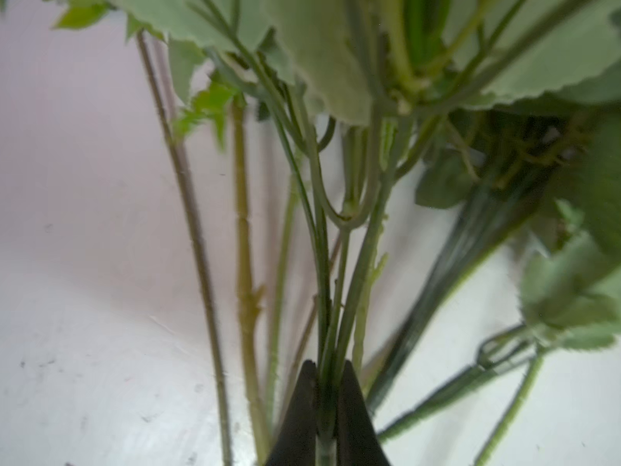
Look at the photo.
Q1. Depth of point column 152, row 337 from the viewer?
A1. roughly 14.1 cm

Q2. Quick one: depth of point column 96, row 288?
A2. roughly 14.1 cm

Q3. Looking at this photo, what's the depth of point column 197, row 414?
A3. roughly 13.9 cm

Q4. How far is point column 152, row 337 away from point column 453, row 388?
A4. roughly 17.6 cm

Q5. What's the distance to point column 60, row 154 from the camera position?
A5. roughly 14.7 cm

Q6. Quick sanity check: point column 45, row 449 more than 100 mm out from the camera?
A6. yes

